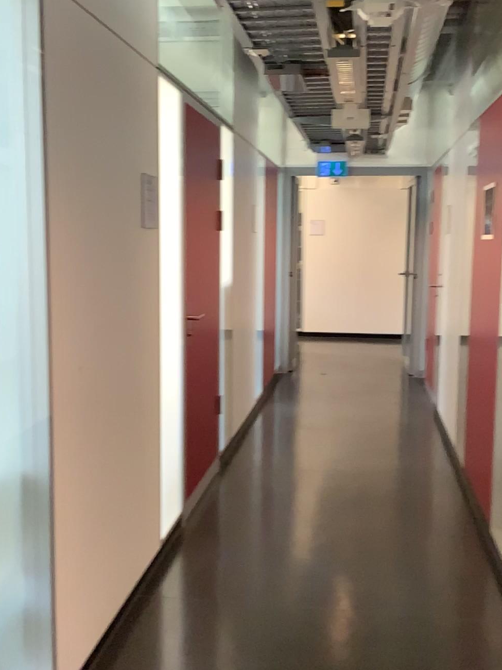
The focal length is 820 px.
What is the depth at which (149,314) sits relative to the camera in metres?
3.48

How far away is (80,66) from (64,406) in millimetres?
1029

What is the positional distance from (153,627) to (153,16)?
7.97 feet

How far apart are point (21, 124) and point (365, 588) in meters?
2.29

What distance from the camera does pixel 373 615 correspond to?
318cm

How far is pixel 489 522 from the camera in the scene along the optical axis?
3851mm

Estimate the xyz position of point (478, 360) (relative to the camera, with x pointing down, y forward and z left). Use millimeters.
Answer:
(129, 4172, -1150)

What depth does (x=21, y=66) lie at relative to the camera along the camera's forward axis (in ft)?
7.31

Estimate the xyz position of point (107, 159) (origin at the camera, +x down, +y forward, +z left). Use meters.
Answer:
(-0.59, 2.80, 0.49)

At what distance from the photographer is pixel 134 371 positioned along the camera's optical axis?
10.8ft

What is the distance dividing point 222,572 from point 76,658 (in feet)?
3.46

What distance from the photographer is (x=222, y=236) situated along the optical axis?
4.98 metres

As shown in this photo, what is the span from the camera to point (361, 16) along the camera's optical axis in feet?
10.0

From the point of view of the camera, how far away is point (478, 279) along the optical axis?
422 centimetres

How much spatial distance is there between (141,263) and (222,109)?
70.6 inches

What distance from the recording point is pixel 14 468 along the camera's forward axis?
235 cm

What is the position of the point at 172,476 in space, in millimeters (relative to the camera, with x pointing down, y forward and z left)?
(679, 3961, 376)

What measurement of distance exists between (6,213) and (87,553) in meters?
1.14
